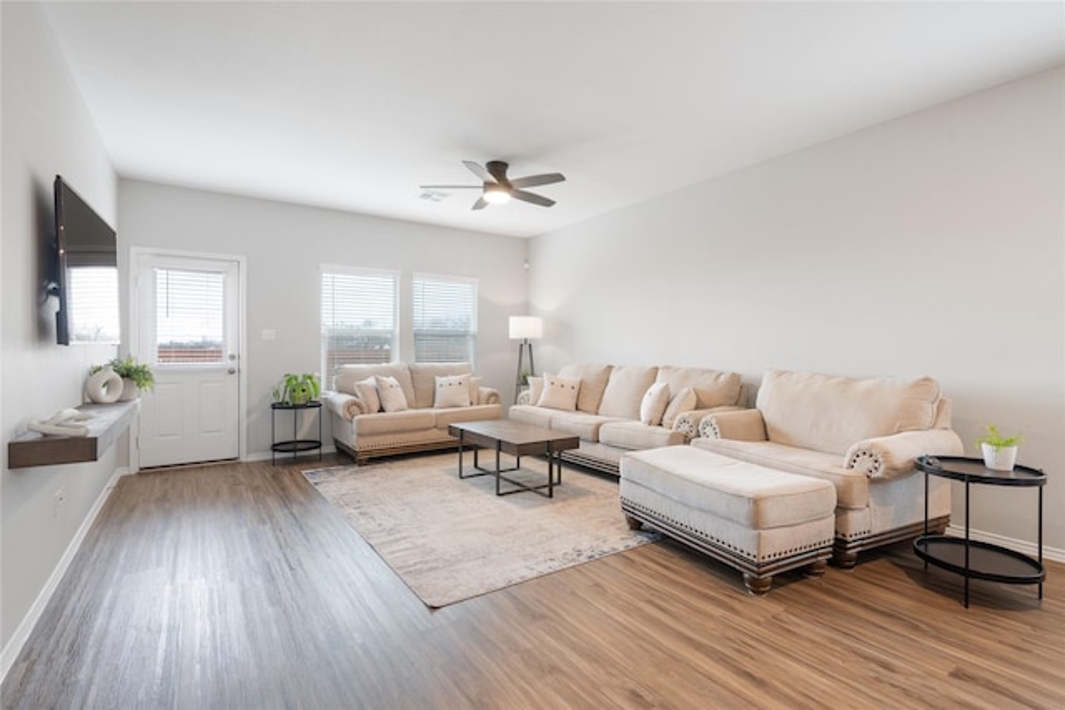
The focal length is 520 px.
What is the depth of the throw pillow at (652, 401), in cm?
474.2
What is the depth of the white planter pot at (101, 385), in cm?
322.3
